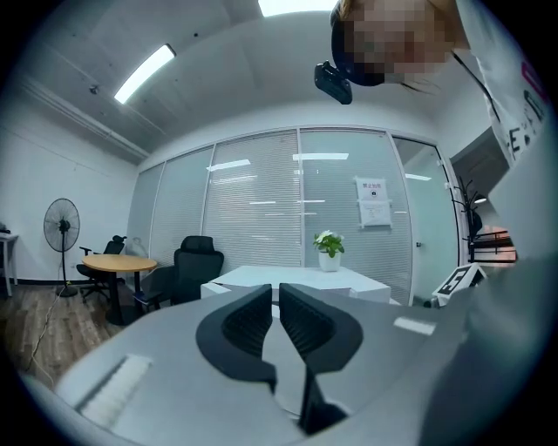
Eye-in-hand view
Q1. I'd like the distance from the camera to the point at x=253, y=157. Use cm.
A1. 139.5 cm

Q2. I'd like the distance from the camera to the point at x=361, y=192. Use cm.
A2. 110.8 cm

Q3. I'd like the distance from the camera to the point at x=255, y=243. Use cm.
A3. 122.0 cm

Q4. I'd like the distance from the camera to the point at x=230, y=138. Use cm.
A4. 148.4 cm

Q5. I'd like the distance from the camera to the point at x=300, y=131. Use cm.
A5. 134.0 cm

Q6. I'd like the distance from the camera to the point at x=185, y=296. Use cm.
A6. 101.6 cm

